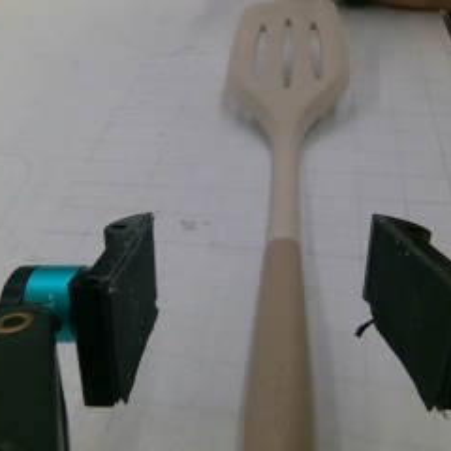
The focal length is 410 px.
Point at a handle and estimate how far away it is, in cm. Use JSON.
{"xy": [279, 403], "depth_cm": 14.0}
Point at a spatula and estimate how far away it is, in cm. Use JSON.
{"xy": [290, 55], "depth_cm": 28.8}
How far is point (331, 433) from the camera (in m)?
0.148
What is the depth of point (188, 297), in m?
0.191
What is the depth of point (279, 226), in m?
0.203
